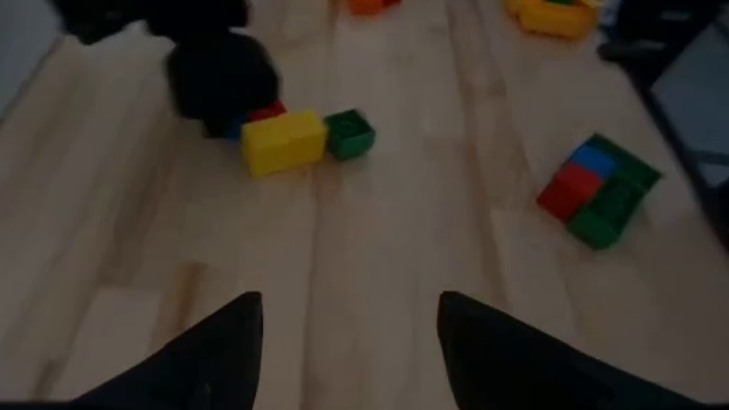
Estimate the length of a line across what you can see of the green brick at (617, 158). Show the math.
Real size ≈ 6.0 cm
Opposite edges: (590, 141), (655, 183)
Size in pixels = √((655 - 590)² + (183 - 141)²) = 77 px
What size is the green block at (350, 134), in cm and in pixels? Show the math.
Real size ≈ 4.0 cm
Opposite edges: (344, 111), (356, 156)
Size in pixels = √((356 - 344)² + (156 - 111)²) = 47 px
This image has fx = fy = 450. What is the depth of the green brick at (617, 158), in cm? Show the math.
Distance = focal length · real size / size in pixels = 450 · 6.0 / 77 = 35.1 cm
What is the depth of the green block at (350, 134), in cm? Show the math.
Distance = focal length · real size / size in pixels = 450 · 4.0 / 47 = 38.3 cm
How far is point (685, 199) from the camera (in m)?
0.386
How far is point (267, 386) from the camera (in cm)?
25.9
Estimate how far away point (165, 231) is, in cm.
31.3
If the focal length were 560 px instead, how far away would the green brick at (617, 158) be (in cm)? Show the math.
Distance = focal length · real size / size in pixels = 560 · 6.0 / 77 = 43.6 cm
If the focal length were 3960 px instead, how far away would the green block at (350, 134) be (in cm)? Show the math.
Distance = focal length · real size / size in pixels = 3960 · 4.0 / 47 = 337.0 cm
